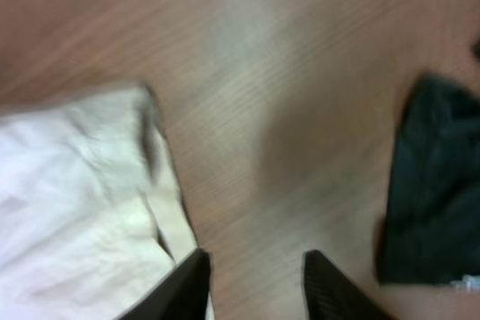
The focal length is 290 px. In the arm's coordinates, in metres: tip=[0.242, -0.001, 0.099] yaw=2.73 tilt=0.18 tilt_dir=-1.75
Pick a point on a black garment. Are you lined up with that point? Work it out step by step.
Black garment: pixel (465, 221)
Where the gripper would land: (263, 168)
Error right in the picture ~ 0.138 m
Error up in the picture ~ -0.031 m
Picture right, in the arm's axes = (cos(yaw), sin(yaw)) = (cos(2.73), sin(2.73)) = (-0.916, 0.400)
Picture up, in the arm's axes = (-sin(yaw), cos(yaw)) = (-0.400, -0.916)
Move = error right * picture right + error up * picture up = 0.138 * (-0.916, 0.400) + (-0.031) * (-0.400, -0.916) = (-0.114, 0.084) m
Goal = tip + move = (0.242, -0.001) + (-0.114, 0.084) = (0.128, 0.083) m
Length of the move = sqrt((-0.114)**2 + 0.084**2) = 0.142 m
Lined up (within 0.02 m)? 0.142 >= 0.02, so no
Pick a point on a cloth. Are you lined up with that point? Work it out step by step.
Cloth: pixel (84, 236)
Where the gripper would land: (263, 168)
Error right in the picture ~ -0.141 m
Error up in the picture ~ -0.059 m
Picture right, in the arm's axes = (cos(yaw), sin(yaw)) = (cos(2.73), sin(2.73)) = (-0.916, 0.400)
Picture up, in the arm's axes = (-sin(yaw), cos(yaw)) = (-0.400, -0.916)
Move = error right * picture right + error up * picture up = -0.141 * (-0.916, 0.400) + (-0.059) * (-0.400, -0.916) = (0.153, -0.002) m
Goal = tip + move = (0.242, -0.001) + (0.153, -0.002) = (0.395, -0.003) m
Length of the move = sqrt(0.153**2 + (-0.002)**2) = 0.153 m
Lined up (within 0.02 m)? 0.153 >= 0.02, so no
